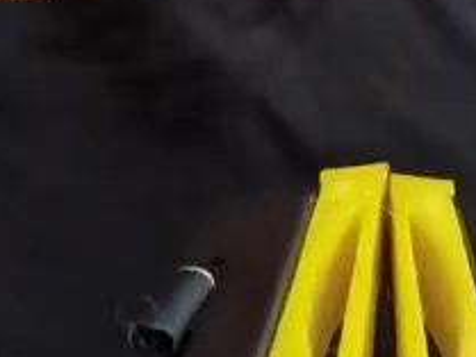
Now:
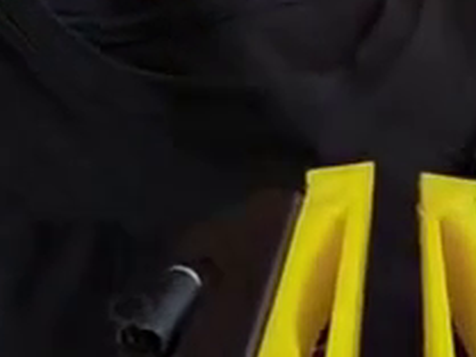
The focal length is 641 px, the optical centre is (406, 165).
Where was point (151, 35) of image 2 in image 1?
out of view
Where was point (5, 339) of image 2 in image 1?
[50, 296]
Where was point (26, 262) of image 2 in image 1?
[55, 223]
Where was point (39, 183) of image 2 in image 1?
[55, 149]
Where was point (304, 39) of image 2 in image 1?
out of view
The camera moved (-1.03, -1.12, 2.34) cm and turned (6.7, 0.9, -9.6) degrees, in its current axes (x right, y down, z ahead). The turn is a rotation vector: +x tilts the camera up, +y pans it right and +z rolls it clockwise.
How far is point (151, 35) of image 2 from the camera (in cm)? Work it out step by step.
Same point in image 1: out of view, so can't triangulate
Estimated depth ≈ 30.3 cm
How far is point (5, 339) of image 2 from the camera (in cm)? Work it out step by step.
Same point in image 1: (50, 296)
Lens distortion: too large to triangulate
Estimated depth ≈ 23.9 cm
